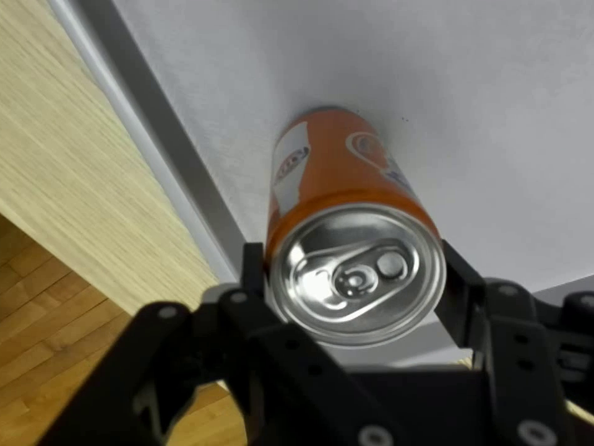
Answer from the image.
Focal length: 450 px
Do you think the wooden floor at (5, 335) or the spot at (10, 79) is closer to the camera? Answer: The spot at (10, 79).
What's the range from the camera to the spot at (26, 420)? Answer: 55.0 inches.
What depth does the camera see the spot at (1, 170) at? Answer: 9.1 inches.
Need depth of the spot at (348, 336) from the camera. Answer: 6.0 inches.
Can you measure the spot at (10, 79) to the wooden floor at (5, 335)? Answer: 50.6 inches.
